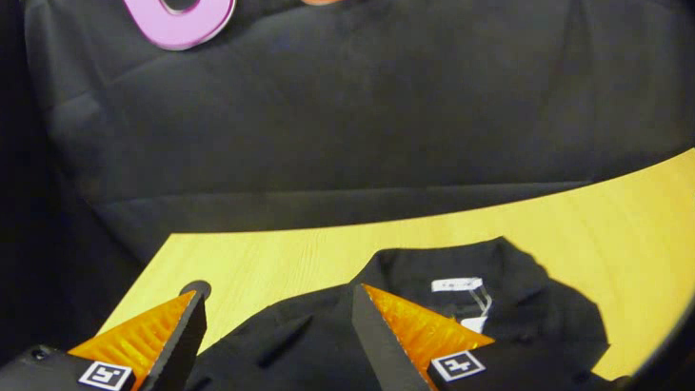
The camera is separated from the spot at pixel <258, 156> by 57 centimeters.
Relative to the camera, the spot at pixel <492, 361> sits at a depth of 8 centimeters.
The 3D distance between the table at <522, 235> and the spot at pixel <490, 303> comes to 13 centimeters.
